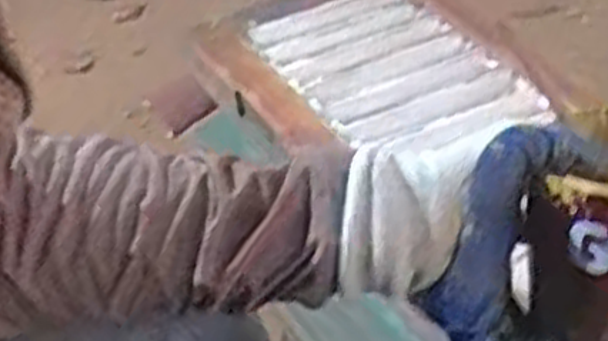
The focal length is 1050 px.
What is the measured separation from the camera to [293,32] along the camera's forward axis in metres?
1.033

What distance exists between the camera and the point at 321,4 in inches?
41.70

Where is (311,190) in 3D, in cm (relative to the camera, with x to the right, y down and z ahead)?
(0.4, 0.9, 48.3)

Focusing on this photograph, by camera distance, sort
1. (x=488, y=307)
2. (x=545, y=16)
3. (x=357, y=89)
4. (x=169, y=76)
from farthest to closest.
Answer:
(x=545, y=16) → (x=169, y=76) → (x=357, y=89) → (x=488, y=307)

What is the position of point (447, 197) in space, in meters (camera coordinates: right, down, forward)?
(0.066, 0.013, 0.483)

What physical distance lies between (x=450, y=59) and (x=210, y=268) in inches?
21.54

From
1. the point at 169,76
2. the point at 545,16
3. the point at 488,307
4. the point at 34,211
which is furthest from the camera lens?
the point at 545,16

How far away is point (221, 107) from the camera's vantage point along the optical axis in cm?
108.2

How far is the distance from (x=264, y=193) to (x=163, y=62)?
0.663 metres

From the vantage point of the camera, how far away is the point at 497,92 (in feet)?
3.042

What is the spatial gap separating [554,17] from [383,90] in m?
0.871

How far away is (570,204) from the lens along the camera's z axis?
0.499 metres

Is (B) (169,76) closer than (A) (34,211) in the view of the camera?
No

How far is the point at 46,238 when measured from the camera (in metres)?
0.468

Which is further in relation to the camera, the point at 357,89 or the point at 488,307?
the point at 357,89

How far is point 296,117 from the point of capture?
3.169ft

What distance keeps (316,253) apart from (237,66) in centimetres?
57.8

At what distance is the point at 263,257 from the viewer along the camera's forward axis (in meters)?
0.483

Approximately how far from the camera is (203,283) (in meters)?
0.476

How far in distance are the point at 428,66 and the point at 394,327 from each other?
249mm

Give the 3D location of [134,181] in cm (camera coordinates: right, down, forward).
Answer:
(-7.6, 0.5, 48.2)

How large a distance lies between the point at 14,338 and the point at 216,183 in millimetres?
110

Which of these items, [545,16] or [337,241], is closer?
[337,241]
